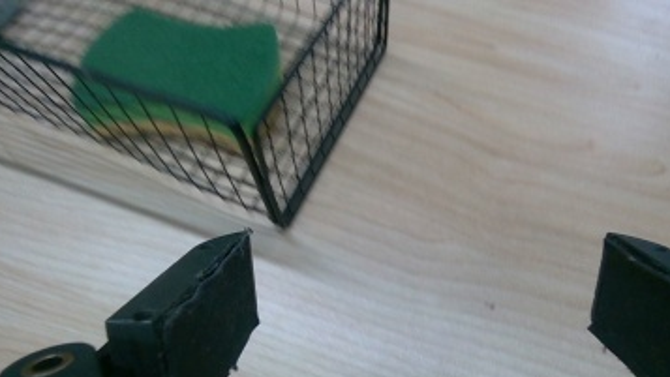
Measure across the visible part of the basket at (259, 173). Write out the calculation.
True size ~ 18.2 cm
Edge pixels: (21, 113), (350, 113)
Apparent size = 350 - 21 = 329 px
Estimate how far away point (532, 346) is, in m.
0.183
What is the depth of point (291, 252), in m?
0.198
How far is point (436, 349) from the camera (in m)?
0.181
